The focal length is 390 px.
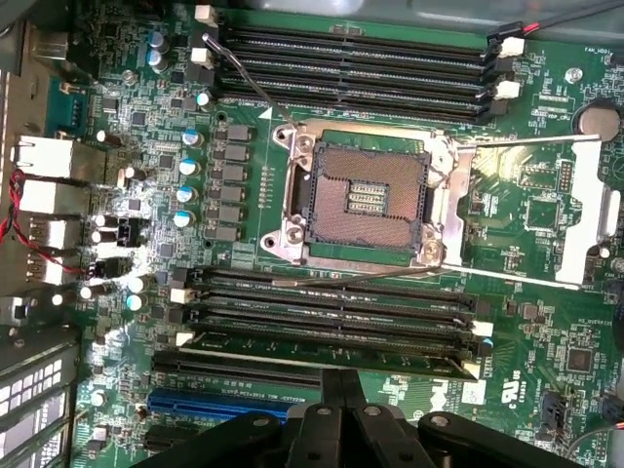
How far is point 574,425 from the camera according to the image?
200 millimetres

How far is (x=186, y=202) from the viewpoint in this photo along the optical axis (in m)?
0.193

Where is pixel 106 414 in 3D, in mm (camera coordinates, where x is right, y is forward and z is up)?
(-110, 204, -95)

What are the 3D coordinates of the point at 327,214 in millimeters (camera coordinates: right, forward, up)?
(8, 198, 13)

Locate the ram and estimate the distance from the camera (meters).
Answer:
(322, 342), 0.198 meters

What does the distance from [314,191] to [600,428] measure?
0.633ft

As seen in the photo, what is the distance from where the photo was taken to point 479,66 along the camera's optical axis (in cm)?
19.5

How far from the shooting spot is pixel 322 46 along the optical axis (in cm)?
19.5

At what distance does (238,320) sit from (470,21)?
0.191 m

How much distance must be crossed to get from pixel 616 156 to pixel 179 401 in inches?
10.11

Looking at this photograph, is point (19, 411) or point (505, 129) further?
point (505, 129)

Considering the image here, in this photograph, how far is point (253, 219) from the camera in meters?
0.200

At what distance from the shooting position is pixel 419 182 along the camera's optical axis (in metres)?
0.196

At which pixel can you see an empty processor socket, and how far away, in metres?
[367,200], 0.199 metres

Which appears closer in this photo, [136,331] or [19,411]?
[19,411]

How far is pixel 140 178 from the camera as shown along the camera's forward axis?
19.7 cm

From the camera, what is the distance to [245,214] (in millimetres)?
200

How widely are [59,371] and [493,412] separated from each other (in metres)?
0.223
